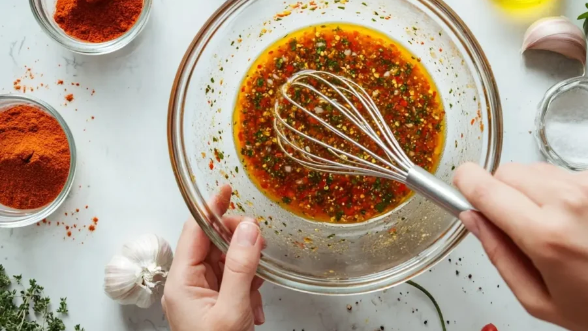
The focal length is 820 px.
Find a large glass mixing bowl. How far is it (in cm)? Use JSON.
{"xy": [221, 85], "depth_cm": 55.5}
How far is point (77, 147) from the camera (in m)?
0.584
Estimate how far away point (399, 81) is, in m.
0.562
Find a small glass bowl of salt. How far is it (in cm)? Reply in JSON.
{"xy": [583, 124], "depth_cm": 57.8}
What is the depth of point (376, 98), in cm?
55.9
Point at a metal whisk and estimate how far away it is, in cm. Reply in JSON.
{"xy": [366, 125], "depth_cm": 53.4}
